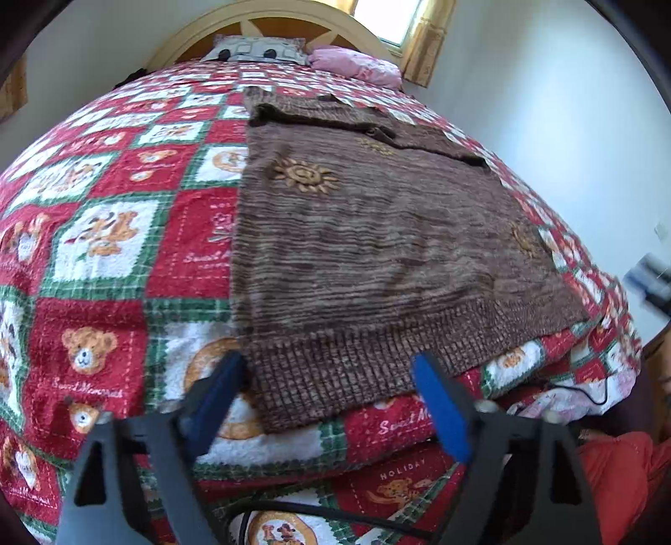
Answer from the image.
Q1. Depth difference? the spot at (370, 92) vs. the spot at (377, 382). Roughly is fine.
A1. Approx. 656 mm

Q2. The spot at (337, 409) and the spot at (377, 382): distance? Roughly is fine.
A2. Approx. 25 mm

Q3. How much distance separates the camera from the spot at (337, 409)? Roughly is fine.
A3. Approx. 111 mm

Q4. How far is the spot at (387, 178) from me, looking through this camera? Roughly is fine.
A4. Approx. 240 mm

Q5. Can you tell how far the spot at (472, 386) is from the camera? Roughly is fine.
A5. Approx. 132 mm

Q6. Give me the range from the camera to the spot at (491, 297). Roughly is fine.
A6. Approx. 174 mm

Q7. How much distance lies between the spot at (356, 364) and the spot at (472, 386), point to point? Roughly is fine.
A7. Approx. 79 mm

Q8. What's the camera depth reading for the spot at (356, 364)? Roughly is fine.
A8. Approx. 126 mm

